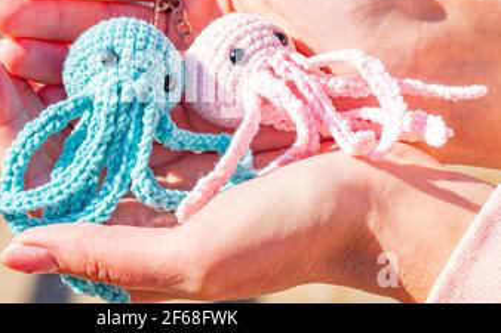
- dist the crocheted octopus toy at column 298, row 99 to the blue crocheted octopus at column 104, row 136, in m? Answer in a sentence.
- The distance from the crocheted octopus toy at column 298, row 99 to the blue crocheted octopus at column 104, row 136 is 0.070 m.
- How far into the scene is the crocheted octopus toy at column 298, row 99, counting from the camera, in m? Answer in a sentence.
- From the viewpoint of this photo, the crocheted octopus toy at column 298, row 99 is 0.507 m away.
- How wide is the blue crocheted octopus at column 104, row 136, for grasping purposes, in m? Answer in a sentence.
- The blue crocheted octopus at column 104, row 136 is roughly 0.071 m across.
- Give an estimate of the overall length of the crocheted octopus toy at column 298, row 99. Use m. Answer in a sentence.
- The longest visible dimension of the crocheted octopus toy at column 298, row 99 is 0.104 m.
